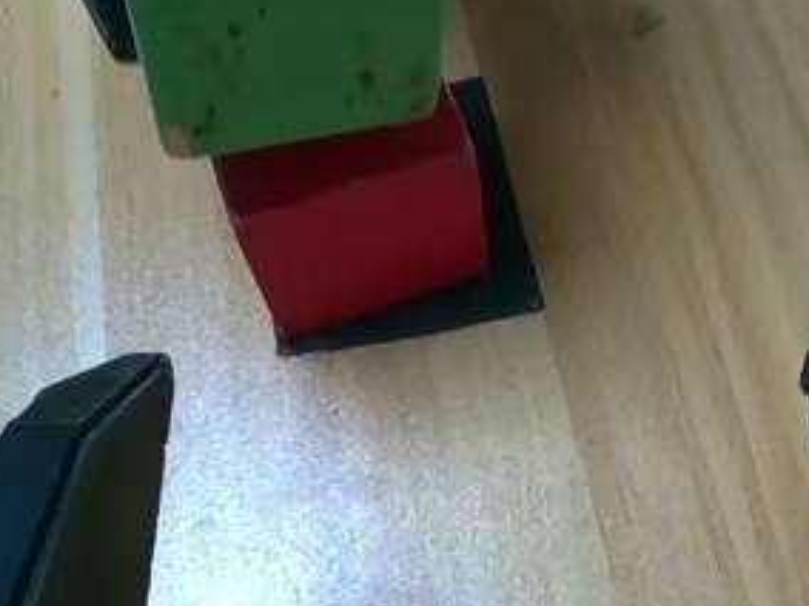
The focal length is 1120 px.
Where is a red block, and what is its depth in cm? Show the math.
Location: (360, 223)
Endpoints: (245, 251), (477, 183)
Size in the image = √((477 - 245)² + (251 - 183)²) = 242 px
Real size ≈ 3.7 cm
Distance = focal length × real size / size in the image = 1120 × 3.7 / 242 = 17.1 cm
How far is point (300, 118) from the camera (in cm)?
15.3
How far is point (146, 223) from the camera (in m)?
0.213
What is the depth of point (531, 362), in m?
0.189
